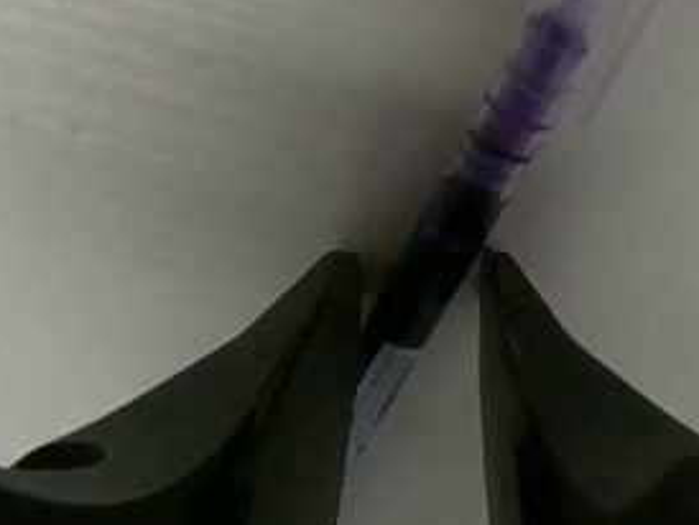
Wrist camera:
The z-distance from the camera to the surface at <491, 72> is 13.2 cm.
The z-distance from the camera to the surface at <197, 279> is 15.4 cm.
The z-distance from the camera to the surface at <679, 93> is 13.1 cm.
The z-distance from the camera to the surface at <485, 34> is 12.9 cm.
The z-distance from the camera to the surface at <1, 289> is 15.8 cm.
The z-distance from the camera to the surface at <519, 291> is 12.7 cm.
